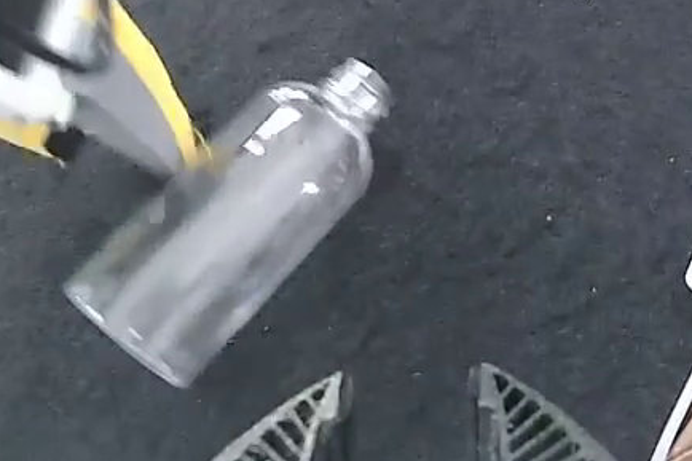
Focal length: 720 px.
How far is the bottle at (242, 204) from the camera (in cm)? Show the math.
Physical span ~ 3.8 cm
Edges: (203, 167), (300, 261)
Span in pixels = sqrt((300 - 203)**2 + (261 - 167)**2) = 135 px
Distance = focal length * physical span / span in pixels = 720 * 3.8 / 135 = 20.3 cm
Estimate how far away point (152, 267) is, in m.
0.19
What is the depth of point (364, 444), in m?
0.21
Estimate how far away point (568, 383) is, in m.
0.21
